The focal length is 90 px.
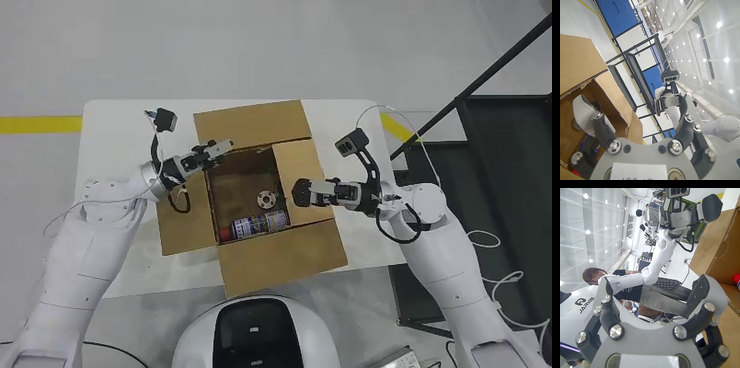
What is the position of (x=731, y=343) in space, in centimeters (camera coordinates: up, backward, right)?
(-13.6, -16.1, 16.7)

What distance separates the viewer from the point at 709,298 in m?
0.069

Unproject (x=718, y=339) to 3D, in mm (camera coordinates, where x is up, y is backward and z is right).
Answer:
(-50, -65, 55)

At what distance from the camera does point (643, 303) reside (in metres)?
0.879

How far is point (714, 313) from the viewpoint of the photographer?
64mm

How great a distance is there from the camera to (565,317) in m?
0.276

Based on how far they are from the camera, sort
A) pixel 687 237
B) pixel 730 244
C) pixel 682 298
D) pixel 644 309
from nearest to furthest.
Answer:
pixel 730 244, pixel 682 298, pixel 644 309, pixel 687 237

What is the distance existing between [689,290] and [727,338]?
0.867 m

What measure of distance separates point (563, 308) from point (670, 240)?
46.9 cm

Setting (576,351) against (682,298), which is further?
(682,298)

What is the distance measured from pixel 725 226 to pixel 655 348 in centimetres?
34.8

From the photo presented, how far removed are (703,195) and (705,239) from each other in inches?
96.05

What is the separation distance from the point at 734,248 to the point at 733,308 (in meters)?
0.207

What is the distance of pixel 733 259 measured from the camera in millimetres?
273

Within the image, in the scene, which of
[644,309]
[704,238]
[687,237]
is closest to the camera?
[704,238]

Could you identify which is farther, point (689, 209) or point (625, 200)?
point (625, 200)

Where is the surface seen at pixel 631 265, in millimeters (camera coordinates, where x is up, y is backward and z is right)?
(882, -6310, -1401)

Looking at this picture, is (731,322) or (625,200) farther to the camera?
(625,200)

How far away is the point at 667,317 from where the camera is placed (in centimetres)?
121.2

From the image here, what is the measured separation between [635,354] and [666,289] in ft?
3.005

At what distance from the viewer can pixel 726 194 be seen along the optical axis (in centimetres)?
37.5

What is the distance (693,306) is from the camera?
0.089 metres

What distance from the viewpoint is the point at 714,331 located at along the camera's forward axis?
6.9 cm
